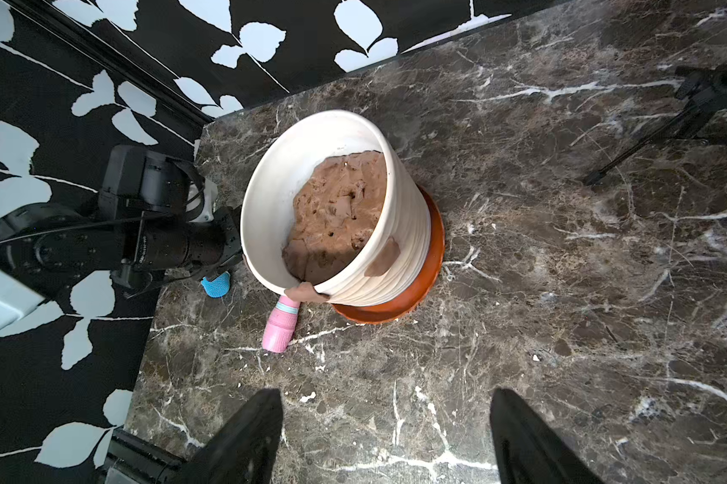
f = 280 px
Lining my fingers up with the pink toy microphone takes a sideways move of 0.159 metres to the left.
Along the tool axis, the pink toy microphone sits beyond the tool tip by 0.282 metres.
